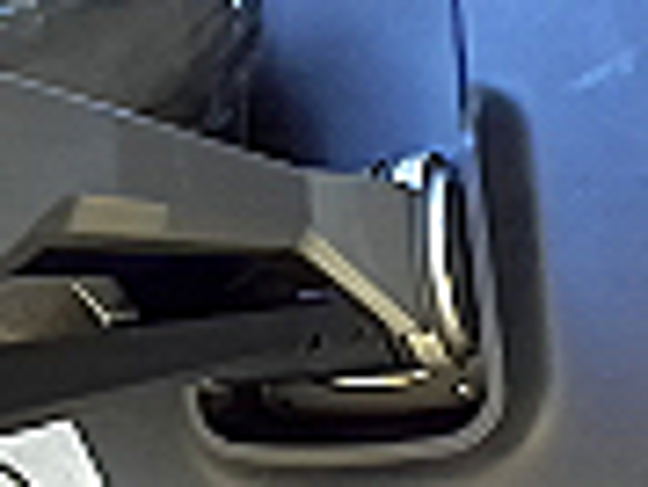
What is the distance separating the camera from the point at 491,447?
1.182ft

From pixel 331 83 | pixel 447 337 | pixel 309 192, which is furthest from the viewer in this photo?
pixel 331 83

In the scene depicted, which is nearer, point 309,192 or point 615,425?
point 309,192

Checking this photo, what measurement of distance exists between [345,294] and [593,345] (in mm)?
158

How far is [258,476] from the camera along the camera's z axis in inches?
16.78

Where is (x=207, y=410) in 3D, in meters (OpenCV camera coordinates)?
(-0.073, 0.108, 0.432)

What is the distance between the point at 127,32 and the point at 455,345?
0.738 feet

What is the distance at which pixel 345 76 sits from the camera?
0.464 meters

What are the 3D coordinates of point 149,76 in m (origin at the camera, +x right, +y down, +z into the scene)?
(-0.086, -0.084, 0.355)

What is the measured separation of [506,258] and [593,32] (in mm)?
149

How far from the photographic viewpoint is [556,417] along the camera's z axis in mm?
350

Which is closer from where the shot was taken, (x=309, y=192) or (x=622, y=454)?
(x=309, y=192)

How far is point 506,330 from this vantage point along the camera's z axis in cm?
36.6

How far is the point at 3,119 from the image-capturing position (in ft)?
0.499

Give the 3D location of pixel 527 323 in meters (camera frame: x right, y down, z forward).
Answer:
(0.116, 0.046, 0.363)

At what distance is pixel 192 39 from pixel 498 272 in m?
0.211

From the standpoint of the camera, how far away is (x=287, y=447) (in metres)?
0.397

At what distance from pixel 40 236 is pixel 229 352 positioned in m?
0.078

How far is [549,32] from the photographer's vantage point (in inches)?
15.54

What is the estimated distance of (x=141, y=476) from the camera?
47.7 centimetres

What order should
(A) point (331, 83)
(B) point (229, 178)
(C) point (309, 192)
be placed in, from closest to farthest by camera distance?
(B) point (229, 178), (C) point (309, 192), (A) point (331, 83)

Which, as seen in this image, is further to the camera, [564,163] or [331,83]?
[331,83]

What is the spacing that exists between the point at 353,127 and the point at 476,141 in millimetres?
96
